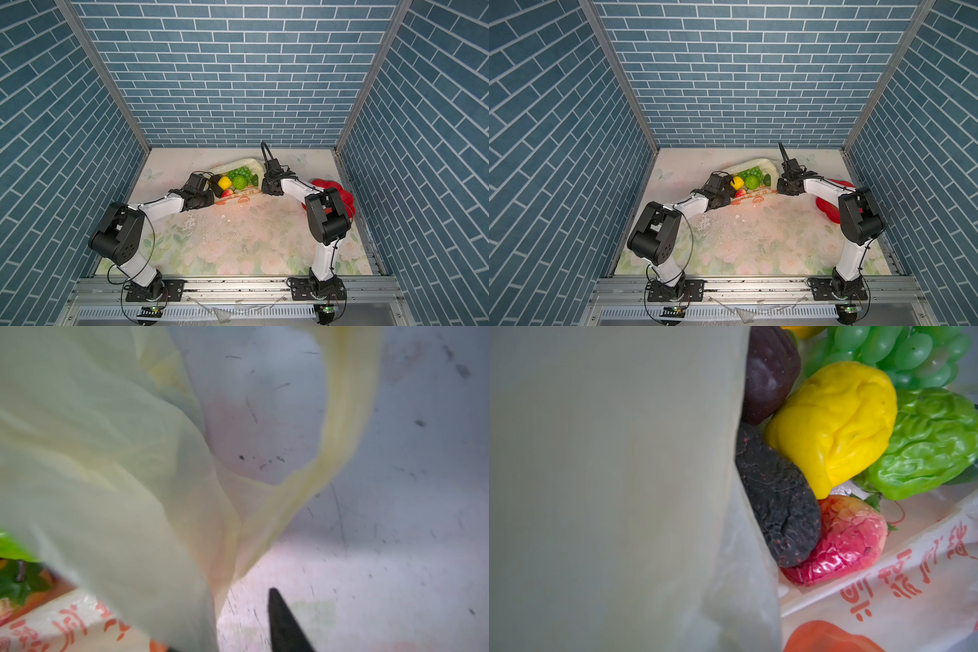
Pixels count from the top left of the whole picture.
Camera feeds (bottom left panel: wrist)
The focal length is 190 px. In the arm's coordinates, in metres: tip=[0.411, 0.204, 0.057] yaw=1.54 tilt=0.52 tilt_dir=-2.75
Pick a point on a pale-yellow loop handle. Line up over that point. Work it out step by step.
Pale-yellow loop handle: pixel (345, 415)
Spot straight below the gripper: (247, 567)
Offset right in the image ≈ 0.061 m
Offset up in the image ≈ 0.093 m
Image right, in the arm's axes = (cos(yaw), sin(yaw)) = (cos(1.54), sin(1.54)) = (0.031, 1.000)
Image up, in the arm's axes = (-sin(yaw), cos(yaw)) = (-1.000, 0.031)
Move = offset right × image right + offset up × image up = 0.061 × (0.031, 1.000) + 0.093 × (-1.000, 0.031) = (-0.091, 0.064) m
Goal = tip + move = (0.411, 0.204) + (-0.091, 0.064) = (0.320, 0.268) m
Length of the move = √((-0.091)² + 0.064²) = 0.111 m
Lined up to begin with (within 0.02 m)? 0.111 ≥ 0.02, so no
